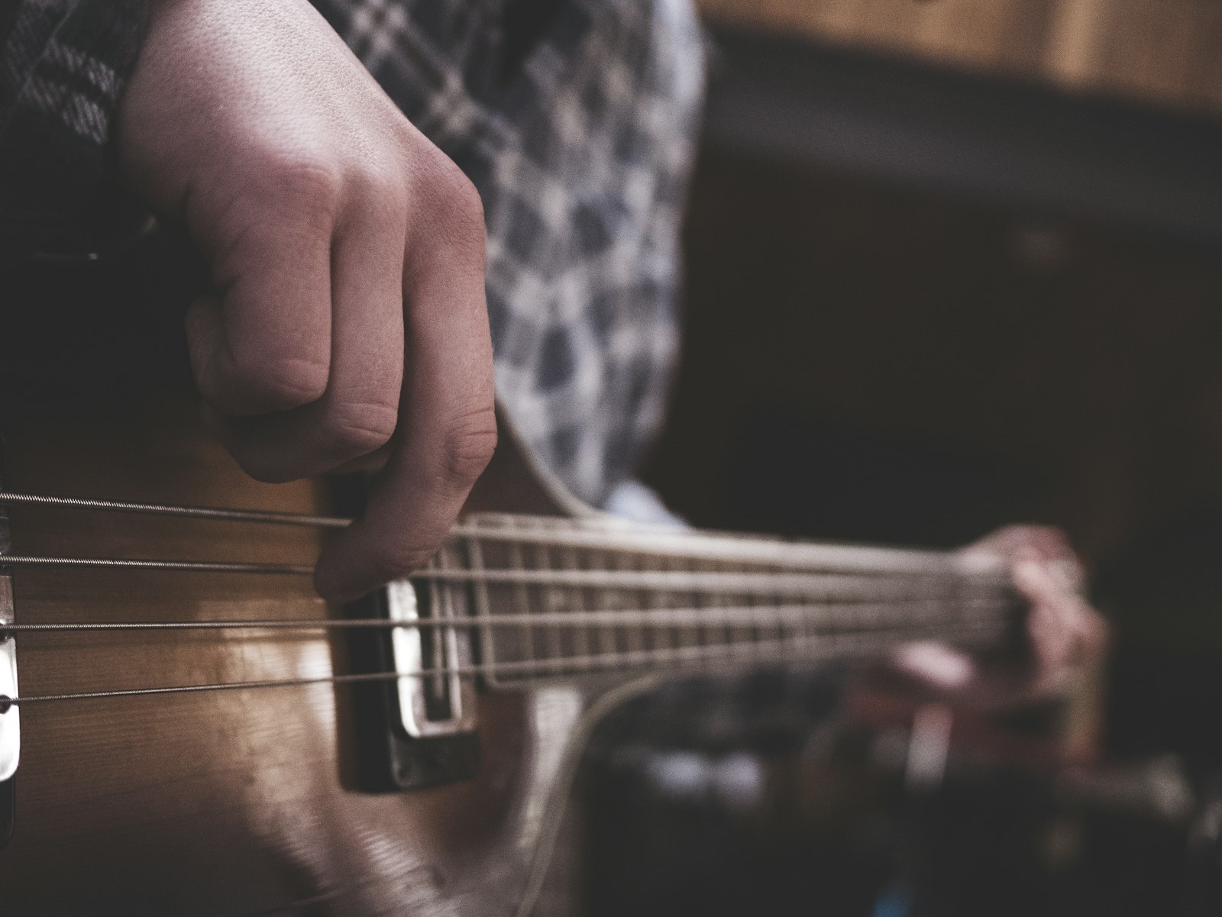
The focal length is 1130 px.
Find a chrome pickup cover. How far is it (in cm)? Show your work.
Location: (444, 654)
Edge pixels: (409, 582), (444, 734)
Span in pixels = √((444 - 409)² + (734 - 582)²) = 156 px
Actual span ≈ 4.3 cm
Distance = focal length · actual span / span in pixels = 1130 · 4.3 / 156 = 31.1 cm
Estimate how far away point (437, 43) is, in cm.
37.6
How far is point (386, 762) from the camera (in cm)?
29.7
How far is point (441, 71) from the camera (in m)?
0.382
